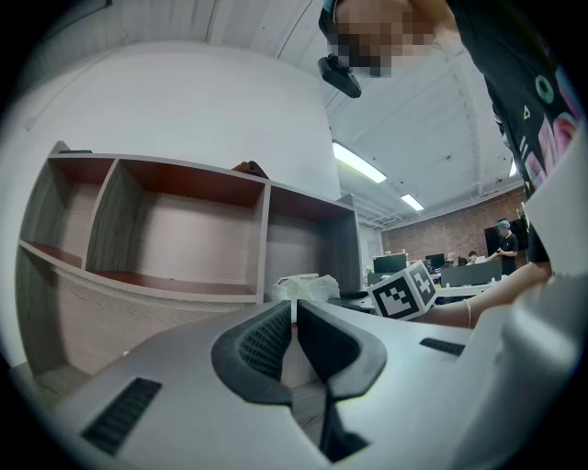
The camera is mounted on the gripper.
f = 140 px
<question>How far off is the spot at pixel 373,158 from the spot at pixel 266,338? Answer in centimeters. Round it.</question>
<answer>Approximately 337 centimetres</answer>
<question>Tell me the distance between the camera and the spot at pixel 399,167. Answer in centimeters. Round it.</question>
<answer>Approximately 259 centimetres</answer>
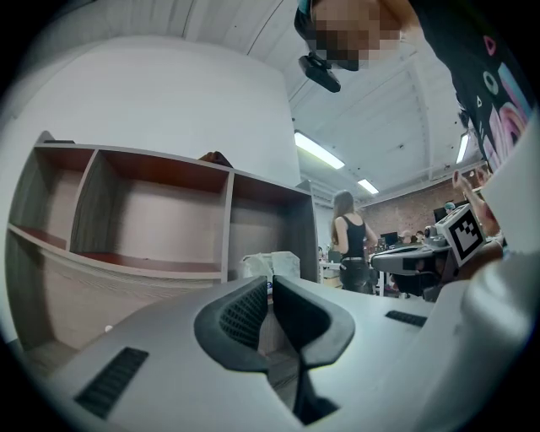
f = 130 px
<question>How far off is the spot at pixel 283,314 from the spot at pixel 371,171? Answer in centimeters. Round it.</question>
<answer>Approximately 478 centimetres</answer>
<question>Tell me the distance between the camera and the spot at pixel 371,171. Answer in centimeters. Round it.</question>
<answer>Approximately 330 centimetres</answer>
